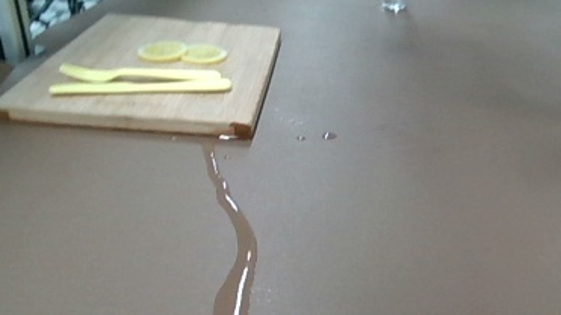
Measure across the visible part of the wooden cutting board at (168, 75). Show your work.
Real size ≈ 24.1 cm
Edge pixels: (39, 66), (269, 82)
Apparent size = √((269 - 39)² + (82 - 66)²) = 231 px
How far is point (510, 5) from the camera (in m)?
1.168
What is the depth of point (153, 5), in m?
0.905
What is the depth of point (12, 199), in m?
0.440
